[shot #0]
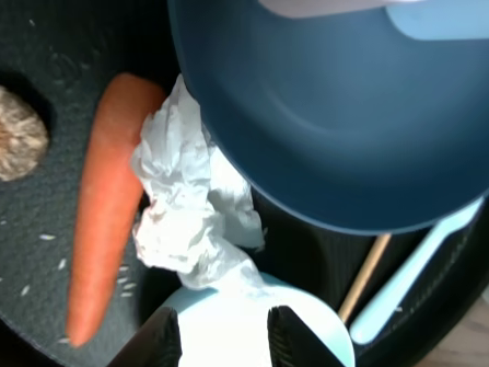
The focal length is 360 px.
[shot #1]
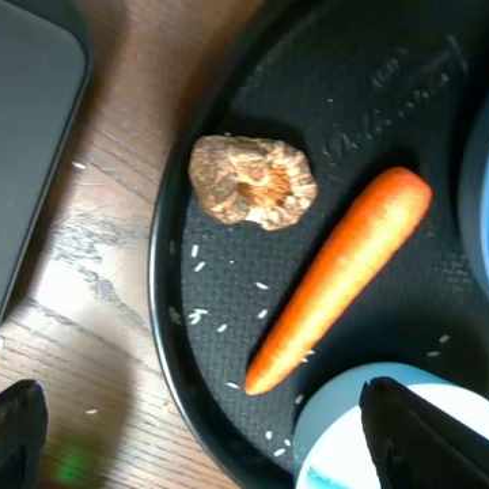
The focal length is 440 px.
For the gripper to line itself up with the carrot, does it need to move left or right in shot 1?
right
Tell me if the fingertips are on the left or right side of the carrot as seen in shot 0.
right
